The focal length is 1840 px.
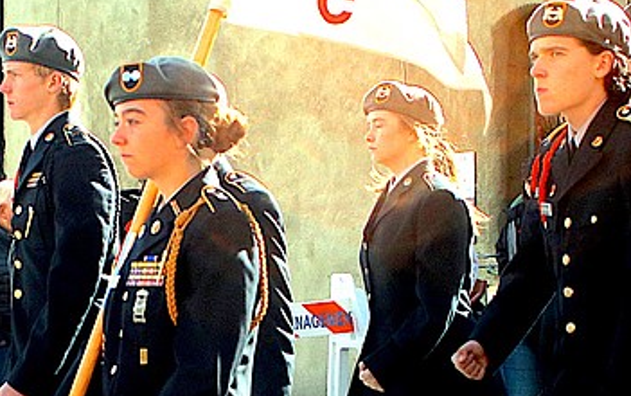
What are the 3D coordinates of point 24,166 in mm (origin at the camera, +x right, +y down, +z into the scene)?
(-932, -100, 5925)

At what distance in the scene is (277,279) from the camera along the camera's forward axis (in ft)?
16.6

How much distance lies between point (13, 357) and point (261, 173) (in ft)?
28.9

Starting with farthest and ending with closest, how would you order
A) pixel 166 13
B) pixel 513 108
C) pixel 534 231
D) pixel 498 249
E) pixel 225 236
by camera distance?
pixel 166 13, pixel 513 108, pixel 498 249, pixel 534 231, pixel 225 236

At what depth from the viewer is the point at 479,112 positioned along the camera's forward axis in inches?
542

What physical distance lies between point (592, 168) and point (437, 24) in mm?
915

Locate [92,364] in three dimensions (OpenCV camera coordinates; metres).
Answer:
(-0.62, 0.46, 5.12)

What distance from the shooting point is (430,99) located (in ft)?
21.8

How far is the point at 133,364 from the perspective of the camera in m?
4.58

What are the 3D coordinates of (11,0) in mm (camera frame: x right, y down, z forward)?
(-3176, -2057, 19406)

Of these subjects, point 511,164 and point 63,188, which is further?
point 511,164

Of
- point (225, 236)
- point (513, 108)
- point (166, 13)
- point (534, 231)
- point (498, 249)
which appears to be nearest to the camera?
point (225, 236)

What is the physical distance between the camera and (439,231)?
6234mm

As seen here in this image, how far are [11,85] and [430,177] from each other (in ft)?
4.82

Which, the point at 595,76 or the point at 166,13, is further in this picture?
the point at 166,13

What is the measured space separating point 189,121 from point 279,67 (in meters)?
10.0

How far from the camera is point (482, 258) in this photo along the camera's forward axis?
13.2 m

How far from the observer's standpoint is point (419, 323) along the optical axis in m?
6.14

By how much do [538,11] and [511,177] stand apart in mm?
8302

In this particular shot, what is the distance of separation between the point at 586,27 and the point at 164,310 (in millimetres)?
1401

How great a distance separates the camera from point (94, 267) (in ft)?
18.3

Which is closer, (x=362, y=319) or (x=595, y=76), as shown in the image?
(x=595, y=76)

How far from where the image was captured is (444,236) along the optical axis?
20.4ft
